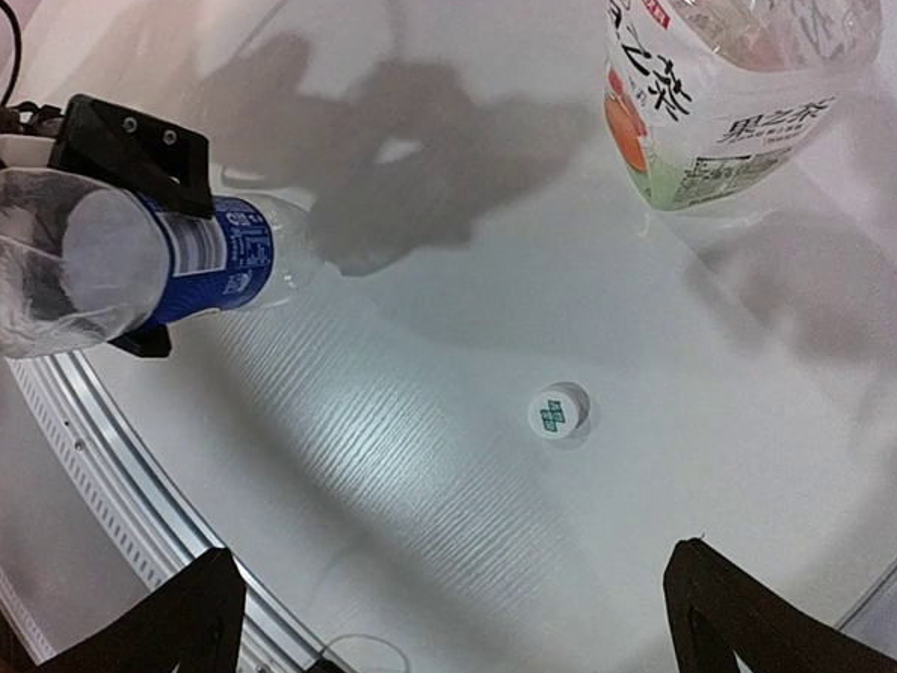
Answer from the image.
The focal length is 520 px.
Which horizontal direction does the bottle at column 77, row 263 take toward the blue label at column 222, row 255 in this image, right or left?
=> Right.
In the photo, which way is away from the blue label at column 222, row 255 for the gripper, vertically speaking?
=> Down.
would the gripper's fingertips end up beyond the blue label at column 222, row 255 after going 8 cm forward? Reply YES or NO.
=> NO.
